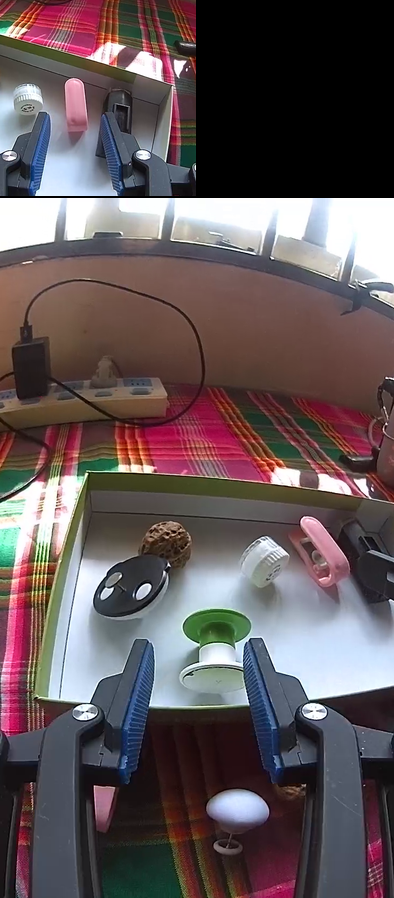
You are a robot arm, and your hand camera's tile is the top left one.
Give the true size of the pink clip at x=75, y=108 along its longest axis.
A: 4.9 centimetres B: 7.4 centimetres
Answer:
A
Can you estimate how wide the white cap at x=28, y=99 actually is?
A: 5.5 centimetres B: 3.8 centimetres C: 2.6 centimetres
Answer:
C
To grasp the pink clip at x=75, y=108, what opening width is needed in cm?
Answer:
1.8 centimetres
How far away does the pink clip at x=75, y=108 sit from the point where this was shot?
A: 16.4 centimetres B: 26.6 centimetres C: 10.1 centimetres
Answer:
A
Estimate the true distance between the pink clip at x=75, y=108 and the white cap at x=28, y=99.
A: 4.1 centimetres B: 38.0 centimetres C: 18.2 centimetres D: 8.7 centimetres
Answer:
A
